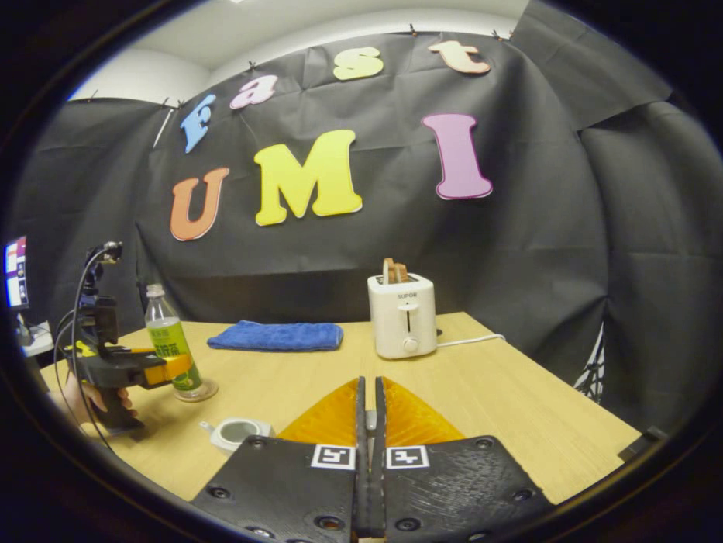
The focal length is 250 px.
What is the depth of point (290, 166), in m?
0.702
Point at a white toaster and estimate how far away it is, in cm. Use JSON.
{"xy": [401, 301], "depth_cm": 45.0}
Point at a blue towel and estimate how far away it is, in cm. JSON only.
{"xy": [249, 336], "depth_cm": 56.9}
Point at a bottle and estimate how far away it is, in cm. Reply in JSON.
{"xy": [194, 389], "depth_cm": 27.4}
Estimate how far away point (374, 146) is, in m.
0.657
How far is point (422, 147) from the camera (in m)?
0.619
